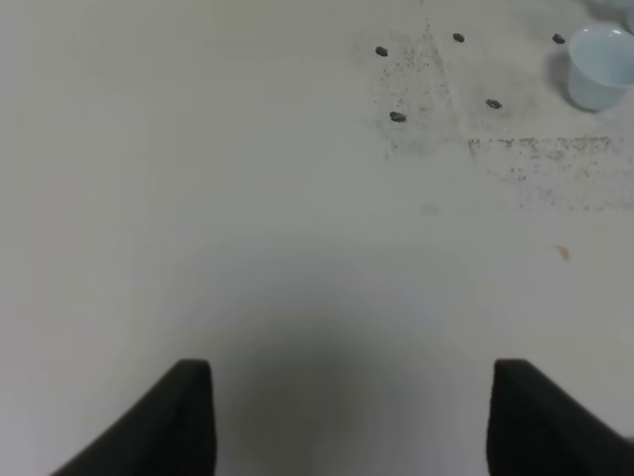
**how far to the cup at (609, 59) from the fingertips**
Something like 38.8 cm.

